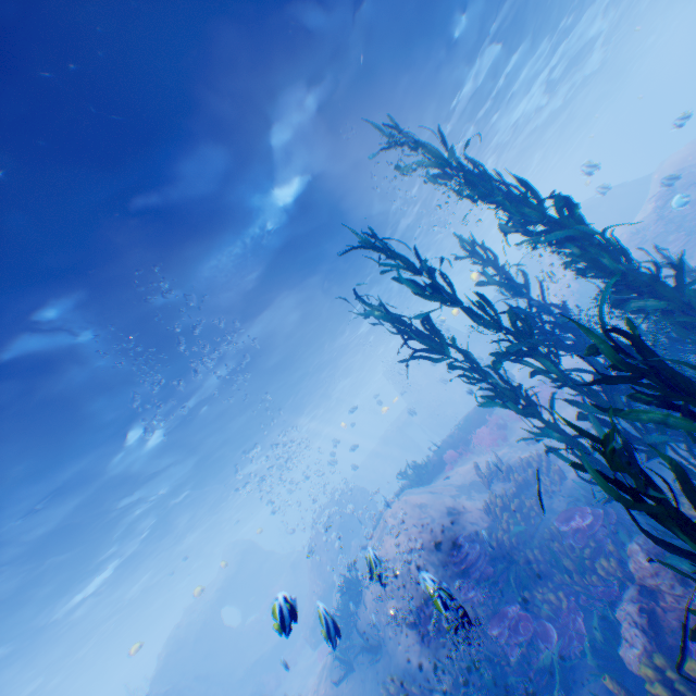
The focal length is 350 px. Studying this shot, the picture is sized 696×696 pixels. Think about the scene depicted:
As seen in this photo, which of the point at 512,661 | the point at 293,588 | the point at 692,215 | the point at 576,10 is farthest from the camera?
the point at 293,588

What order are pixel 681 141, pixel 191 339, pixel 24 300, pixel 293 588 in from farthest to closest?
pixel 681 141 → pixel 293 588 → pixel 191 339 → pixel 24 300

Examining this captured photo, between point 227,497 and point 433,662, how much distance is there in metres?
27.5

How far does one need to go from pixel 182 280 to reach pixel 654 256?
20838 millimetres

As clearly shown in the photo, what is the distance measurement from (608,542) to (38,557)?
773 inches

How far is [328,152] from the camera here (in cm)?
1095

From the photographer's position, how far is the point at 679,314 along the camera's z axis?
5.04m

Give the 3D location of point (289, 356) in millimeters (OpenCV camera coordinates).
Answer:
(-3391, 475, 20281)

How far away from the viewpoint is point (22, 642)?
18.3 meters

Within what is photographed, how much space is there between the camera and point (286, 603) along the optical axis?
3.64m

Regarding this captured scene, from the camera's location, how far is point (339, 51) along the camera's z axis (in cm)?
871

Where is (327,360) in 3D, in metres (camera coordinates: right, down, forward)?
(-1.58, 0.98, 27.30)

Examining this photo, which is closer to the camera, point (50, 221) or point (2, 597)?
point (50, 221)

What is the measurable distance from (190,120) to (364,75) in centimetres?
560

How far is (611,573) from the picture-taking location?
24.6ft

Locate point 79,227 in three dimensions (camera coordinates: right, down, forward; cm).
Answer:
(-524, -235, 681)

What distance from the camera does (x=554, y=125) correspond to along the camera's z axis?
32.9 meters

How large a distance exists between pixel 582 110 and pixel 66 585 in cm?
5972

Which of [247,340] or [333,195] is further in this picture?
[247,340]

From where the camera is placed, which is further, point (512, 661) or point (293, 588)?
point (293, 588)

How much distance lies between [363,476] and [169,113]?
40414mm

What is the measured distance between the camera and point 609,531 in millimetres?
8336

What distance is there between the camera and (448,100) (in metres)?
14.5
